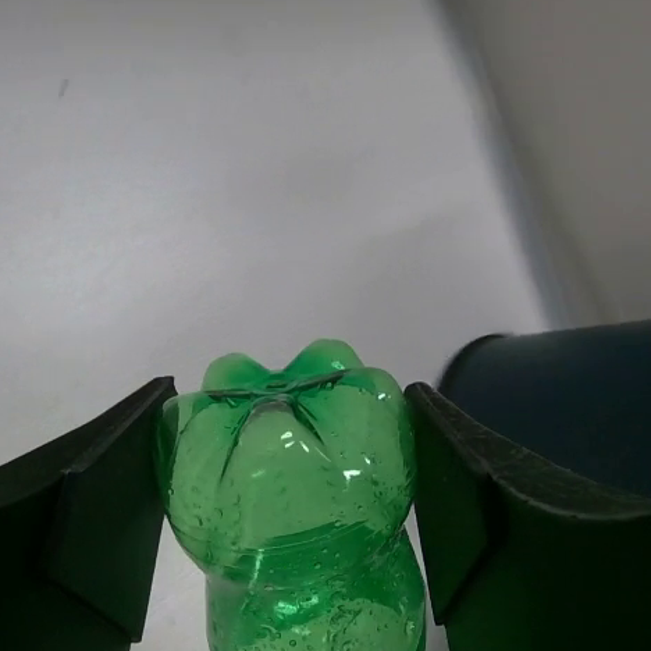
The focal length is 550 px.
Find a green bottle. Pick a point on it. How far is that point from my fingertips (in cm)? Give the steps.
Where the fingertips would meet: pixel (291, 391), depth ≈ 14.9 cm
Green bottle: pixel (288, 463), depth ≈ 10.9 cm
Forward = object depth - fingertip depth = 10.9 - 14.9 = -4.0 cm
Right of the fingertips ≈ 0.1 cm
Down from the fingertips ≈ 1.0 cm
Total distance = √(forward² + right² + down²) = √((-4.0)² + 0.1² + 1.0²) = 4.1 cm
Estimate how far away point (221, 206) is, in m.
0.409
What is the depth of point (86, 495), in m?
0.089
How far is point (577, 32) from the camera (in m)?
0.558
